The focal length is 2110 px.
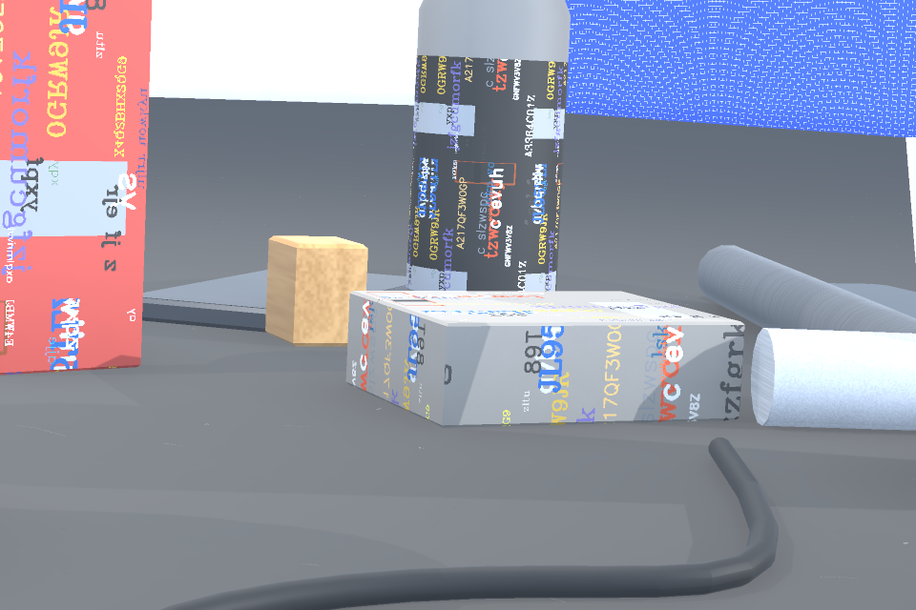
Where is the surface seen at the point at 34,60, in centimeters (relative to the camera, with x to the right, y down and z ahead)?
(-12.0, -6.9, 59.8)

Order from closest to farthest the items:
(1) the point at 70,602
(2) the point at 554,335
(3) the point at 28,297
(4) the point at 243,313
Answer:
(1) the point at 70,602 < (2) the point at 554,335 < (3) the point at 28,297 < (4) the point at 243,313

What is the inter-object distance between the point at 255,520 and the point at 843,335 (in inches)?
8.27

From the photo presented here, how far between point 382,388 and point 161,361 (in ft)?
0.290

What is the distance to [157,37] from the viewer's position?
4176mm

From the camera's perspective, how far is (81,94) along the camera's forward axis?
0.609 meters

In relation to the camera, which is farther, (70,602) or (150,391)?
(150,391)

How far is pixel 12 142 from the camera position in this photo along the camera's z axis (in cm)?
59.7

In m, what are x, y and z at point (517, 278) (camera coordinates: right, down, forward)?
(0.021, -0.009, 0.729)

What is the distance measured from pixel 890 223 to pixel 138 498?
1069mm

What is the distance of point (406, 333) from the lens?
57.4 centimetres

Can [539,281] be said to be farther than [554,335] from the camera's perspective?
Yes

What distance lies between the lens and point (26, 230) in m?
0.603

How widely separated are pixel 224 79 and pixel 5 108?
373.0cm

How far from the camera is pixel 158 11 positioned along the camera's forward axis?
4.170 metres

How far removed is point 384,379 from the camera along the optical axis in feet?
1.934

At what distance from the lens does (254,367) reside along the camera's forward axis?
0.643 m
